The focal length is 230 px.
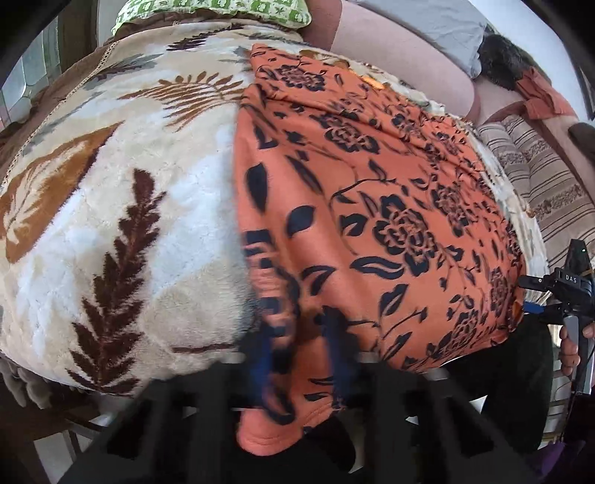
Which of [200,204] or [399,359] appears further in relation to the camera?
[399,359]

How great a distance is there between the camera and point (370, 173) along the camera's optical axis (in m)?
0.177

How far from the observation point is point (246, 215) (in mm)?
111

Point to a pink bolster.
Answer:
(391,48)

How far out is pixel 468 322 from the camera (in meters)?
0.182

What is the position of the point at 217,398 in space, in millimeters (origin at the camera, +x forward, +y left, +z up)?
(59, 25, -46)

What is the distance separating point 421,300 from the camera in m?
0.156

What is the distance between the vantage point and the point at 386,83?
0.373 meters

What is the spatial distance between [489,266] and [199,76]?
432 mm

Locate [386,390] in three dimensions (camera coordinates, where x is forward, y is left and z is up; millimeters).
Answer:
(60, -29, -43)

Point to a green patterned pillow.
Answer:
[211, 7]

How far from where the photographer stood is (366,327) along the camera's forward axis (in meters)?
0.132

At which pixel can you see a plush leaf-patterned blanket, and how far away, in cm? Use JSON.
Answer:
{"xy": [111, 208], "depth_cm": 11.0}

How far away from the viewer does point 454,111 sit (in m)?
0.600

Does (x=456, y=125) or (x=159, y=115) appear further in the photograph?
(x=456, y=125)

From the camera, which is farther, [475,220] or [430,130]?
[430,130]

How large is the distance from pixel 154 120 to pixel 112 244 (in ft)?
0.398

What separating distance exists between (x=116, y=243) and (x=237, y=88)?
205 millimetres

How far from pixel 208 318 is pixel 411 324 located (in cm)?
14.0

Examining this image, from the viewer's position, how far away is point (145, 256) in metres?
0.111

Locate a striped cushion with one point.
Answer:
(539, 185)
